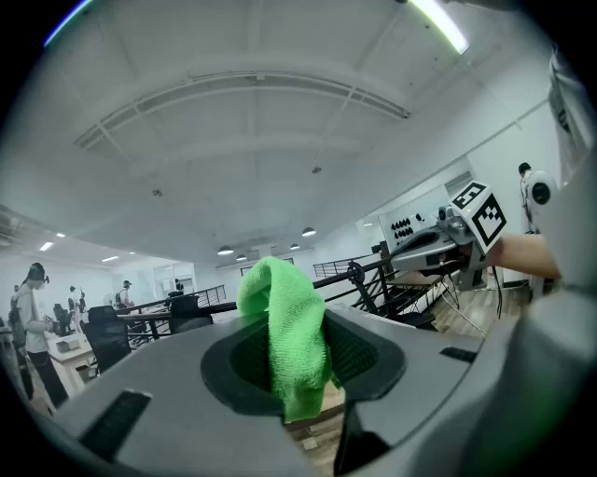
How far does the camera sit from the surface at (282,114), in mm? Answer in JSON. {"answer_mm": 1943}
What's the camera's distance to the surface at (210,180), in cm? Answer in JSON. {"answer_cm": 289.6}
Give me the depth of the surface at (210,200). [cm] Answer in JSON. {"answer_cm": 352.6}
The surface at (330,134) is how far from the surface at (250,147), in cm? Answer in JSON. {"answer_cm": 168.9}
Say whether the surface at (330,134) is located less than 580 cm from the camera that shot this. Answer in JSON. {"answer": true}
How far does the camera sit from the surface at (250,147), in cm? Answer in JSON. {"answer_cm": 244.5}
